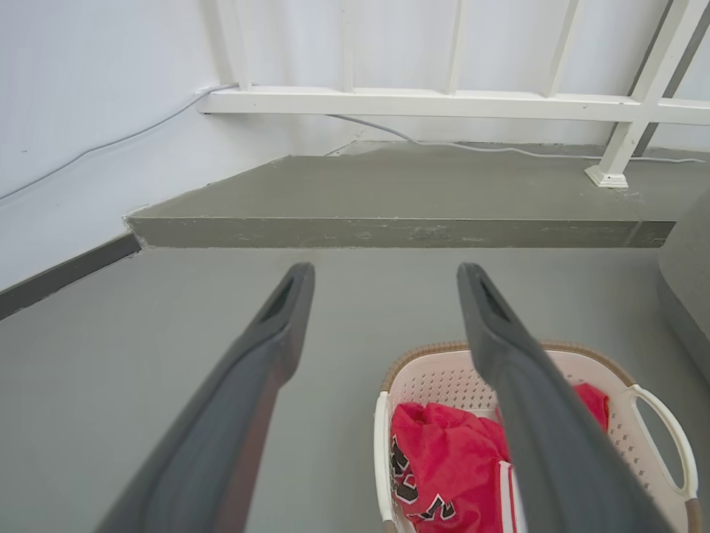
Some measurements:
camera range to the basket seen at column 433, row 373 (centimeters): 43.1
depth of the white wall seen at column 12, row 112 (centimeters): 49.4
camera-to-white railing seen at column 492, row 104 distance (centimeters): 65.1
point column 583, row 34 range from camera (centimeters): 76.4
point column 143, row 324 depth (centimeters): 61.5
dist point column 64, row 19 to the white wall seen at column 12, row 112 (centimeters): 14.9
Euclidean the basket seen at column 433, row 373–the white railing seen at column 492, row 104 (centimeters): 51.2
